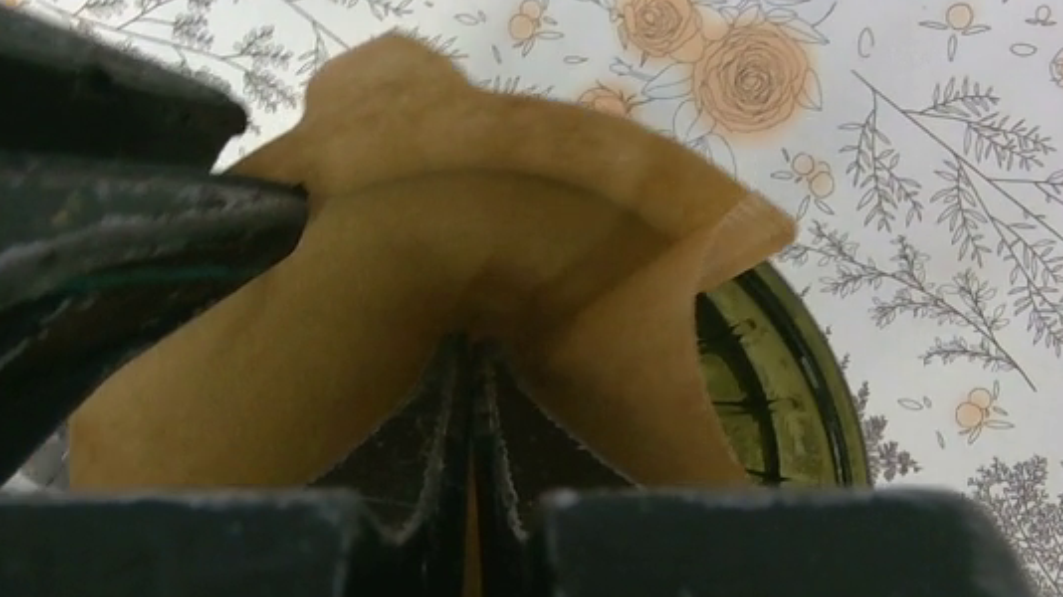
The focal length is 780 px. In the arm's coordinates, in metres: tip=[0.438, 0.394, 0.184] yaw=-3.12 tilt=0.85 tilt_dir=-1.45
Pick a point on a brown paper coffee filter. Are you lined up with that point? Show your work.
Brown paper coffee filter: pixel (534, 225)
Where the gripper would land if lowered vertically: (516, 289)
Gap right in the image ≈ 0.015 m
Gap up in the image ≈ 0.025 m
Image right, in the arm's axes = (cos(yaw), sin(yaw)) = (cos(-3.12), sin(-3.12)) = (-1.000, -0.022)
Image up, in the arm's axes = (-sin(yaw), cos(yaw)) = (0.022, -1.000)
Move = gap right · image right + gap up · image up = 0.015 · (-1.000, -0.022) + 0.025 · (0.022, -1.000) = (-0.014, -0.025) m
Target = tip + move = (0.438, 0.394) + (-0.014, -0.025) = (0.424, 0.369) m
Distance to move = √((-0.014)² + (-0.025)²) = 0.029 m
Lined up (within 0.02 m)? 0.029 ≥ 0.02, so no
